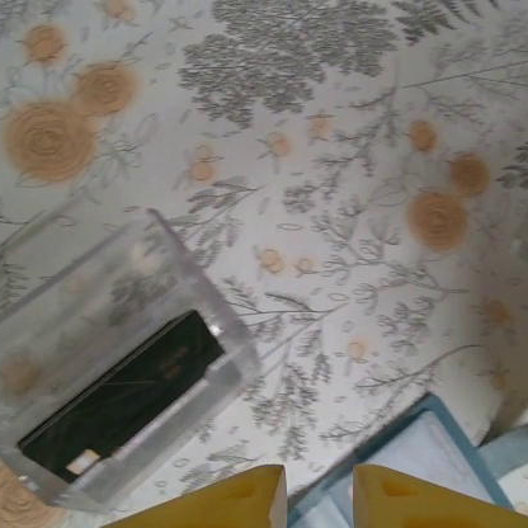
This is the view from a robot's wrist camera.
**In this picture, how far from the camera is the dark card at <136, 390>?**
205 mm

